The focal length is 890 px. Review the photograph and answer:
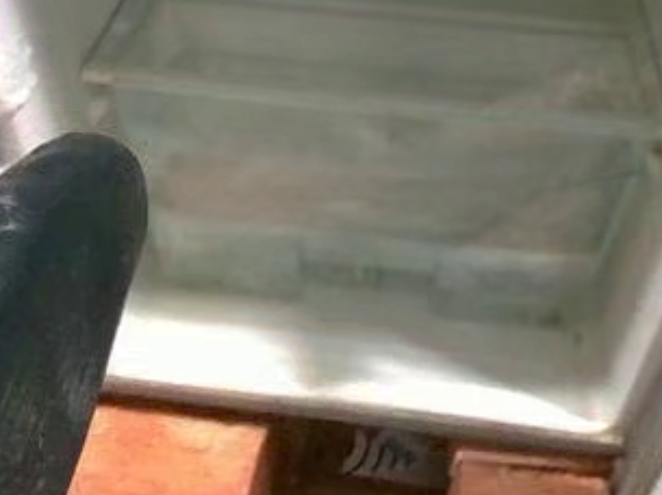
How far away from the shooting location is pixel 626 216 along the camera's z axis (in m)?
0.604

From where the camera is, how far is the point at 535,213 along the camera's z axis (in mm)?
620

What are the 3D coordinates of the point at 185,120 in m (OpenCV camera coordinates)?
(-0.099, -0.088, 0.590)

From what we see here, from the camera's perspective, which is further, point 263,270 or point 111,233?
point 263,270

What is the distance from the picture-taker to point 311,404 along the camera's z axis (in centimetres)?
67.8

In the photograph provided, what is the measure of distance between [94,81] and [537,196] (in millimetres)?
310

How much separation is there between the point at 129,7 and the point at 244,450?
34.5 centimetres

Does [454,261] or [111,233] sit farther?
[454,261]

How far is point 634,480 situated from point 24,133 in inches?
18.56

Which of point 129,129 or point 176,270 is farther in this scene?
point 176,270

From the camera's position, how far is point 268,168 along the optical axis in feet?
2.032

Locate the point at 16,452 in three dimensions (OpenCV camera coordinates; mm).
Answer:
(-24, 16, 71)

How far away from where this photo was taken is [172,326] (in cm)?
70.6

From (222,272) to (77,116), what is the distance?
199 mm

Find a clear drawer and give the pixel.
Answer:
(380, 150)

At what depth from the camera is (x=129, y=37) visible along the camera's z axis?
610mm

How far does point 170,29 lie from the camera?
26.20 inches

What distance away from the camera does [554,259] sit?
25.74 inches
